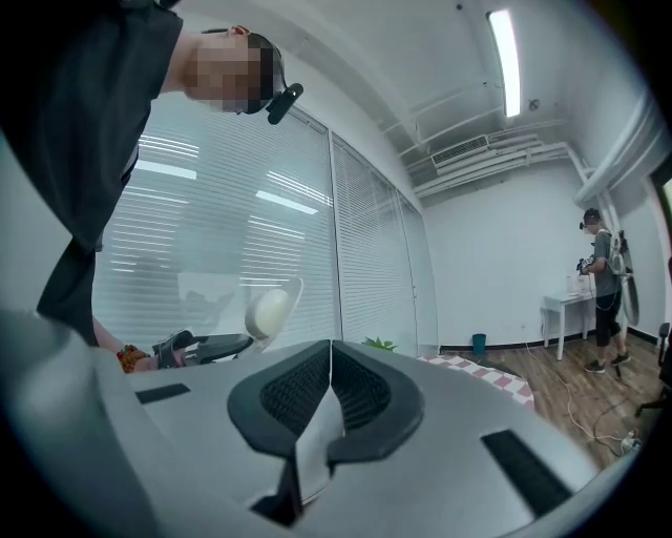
* **closer: the spot at column 461, row 280 or the spot at column 340, row 318:** the spot at column 340, row 318
* **the spot at column 373, row 221 z-depth:** 1.2m
* **the spot at column 385, row 225 range from camera:** 1.3m
* **the spot at column 462, row 268 z-depth:** 2.1m
* **the spot at column 366, row 296 camera depth:** 1.0m
* **camera-to-spot at column 412, row 340 distance:** 1.4m
* **the spot at column 462, row 268–the spot at column 373, row 221 distance:** 2.0m
